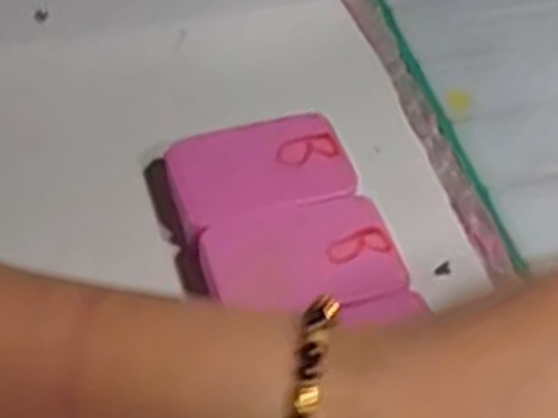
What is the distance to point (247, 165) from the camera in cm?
39.8

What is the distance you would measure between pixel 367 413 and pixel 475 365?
28 mm

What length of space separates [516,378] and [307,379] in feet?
0.161

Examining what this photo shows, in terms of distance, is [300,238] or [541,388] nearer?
[541,388]

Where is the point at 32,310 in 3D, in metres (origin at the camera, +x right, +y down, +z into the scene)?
(-0.067, 0.028, 0.270)

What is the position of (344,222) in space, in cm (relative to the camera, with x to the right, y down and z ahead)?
(2.5, 0.5, 38.3)

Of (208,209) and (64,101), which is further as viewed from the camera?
(64,101)

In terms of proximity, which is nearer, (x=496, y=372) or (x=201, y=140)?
(x=496, y=372)

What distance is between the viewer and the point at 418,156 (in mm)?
436

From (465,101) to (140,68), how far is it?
15.6 cm

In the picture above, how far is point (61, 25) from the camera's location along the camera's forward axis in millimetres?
462

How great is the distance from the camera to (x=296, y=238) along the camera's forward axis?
378 mm

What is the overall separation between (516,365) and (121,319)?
10.2cm

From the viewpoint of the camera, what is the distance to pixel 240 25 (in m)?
0.479

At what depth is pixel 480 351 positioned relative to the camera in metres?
0.248

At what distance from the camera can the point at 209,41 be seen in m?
0.481

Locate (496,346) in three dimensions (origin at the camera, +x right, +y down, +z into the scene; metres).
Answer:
(0.052, 0.033, 0.248)

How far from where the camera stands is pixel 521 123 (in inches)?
17.18

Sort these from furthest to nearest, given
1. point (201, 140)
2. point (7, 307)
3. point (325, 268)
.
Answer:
point (201, 140), point (325, 268), point (7, 307)

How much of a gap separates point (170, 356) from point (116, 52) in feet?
0.824

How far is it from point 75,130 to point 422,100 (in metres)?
0.170

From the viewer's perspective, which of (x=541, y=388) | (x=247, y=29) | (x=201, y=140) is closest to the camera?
(x=541, y=388)

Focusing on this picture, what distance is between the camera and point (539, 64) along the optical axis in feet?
1.507
